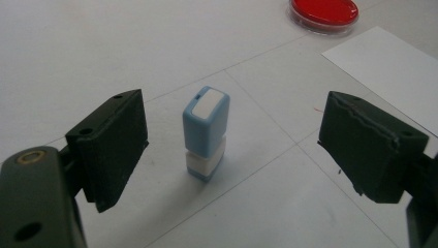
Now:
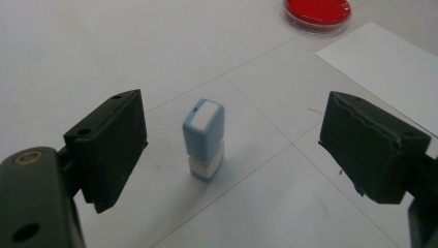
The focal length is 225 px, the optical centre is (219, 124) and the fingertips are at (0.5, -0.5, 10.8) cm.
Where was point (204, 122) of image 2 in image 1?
[207, 111]
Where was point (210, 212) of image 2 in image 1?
[206, 214]
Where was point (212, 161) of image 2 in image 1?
[212, 158]
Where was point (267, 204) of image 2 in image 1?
[268, 207]
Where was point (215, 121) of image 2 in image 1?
[219, 111]
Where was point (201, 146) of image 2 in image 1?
[203, 138]
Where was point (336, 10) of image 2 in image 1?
[343, 12]
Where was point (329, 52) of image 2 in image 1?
[335, 53]
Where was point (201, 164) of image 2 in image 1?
[201, 160]
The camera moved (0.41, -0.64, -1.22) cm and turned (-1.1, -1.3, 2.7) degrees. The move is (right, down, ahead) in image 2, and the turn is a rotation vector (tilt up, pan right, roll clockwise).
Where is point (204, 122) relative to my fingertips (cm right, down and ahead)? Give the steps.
Same point in image 1: (207, 111)
Lens distortion: small
Corrected for the turn = (207, 111) rotated by (1.1, 1.3, -2.7) degrees = (211, 107)
Disparity in y = 107 - 122 = -15 px
Pixels from centre = 107 - 124 = -17 px
Depth = (focal length * move down - pixels from centre * move ahead) / disparity = (225 * (-0.64) - (-17) * (-1.22)) / (-15) = (-144 - 20.74) / (-15) = -164.74 / (-15) = 11.0 cm
Right of the camera = (x - centre x) * depth / focal length = (204 - 219) * 11.0 / 225 = -0.7 cm
Down from the camera = (y - centre y) * depth / focal length = (122 - 124) * 11.0 / 225 = -0.1 cm
From the fingertips = (right, down, depth) - fingertips = (-0.7, -0.1, 11.0) - (0.5, -0.5, 10.8) = (-1.2, 0.4, 0.2) cm
Is that point where the fingertips would close? yes
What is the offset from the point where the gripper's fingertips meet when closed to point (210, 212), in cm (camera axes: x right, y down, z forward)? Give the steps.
Same point in image 1: (206, 214)
Lens distortion: small
Corrected for the turn = (206, 214) rotated by (1.1, 1.3, -2.7) degrees = (215, 209)
Disparity in x = 215 - 210 = 5 px, too small to triangulate
Estimated depth ≈ 14.5 cm
Right of the camera = (x - centre x) * depth / focal length = (210 - 219) * 14.5 / 225 = -0.6 cm
Down from the camera = (y - centre y) * depth / focal length = (212 - 124) * 14.5 / 225 = 5.7 cm
From the fingertips = (right, down, depth) - fingertips = (-0.6, 5.7, 14.5) - (0.5, -0.5, 10.8) = (-1.1, 6.2, 3.7) cm
Is that point where the fingertips would close? no
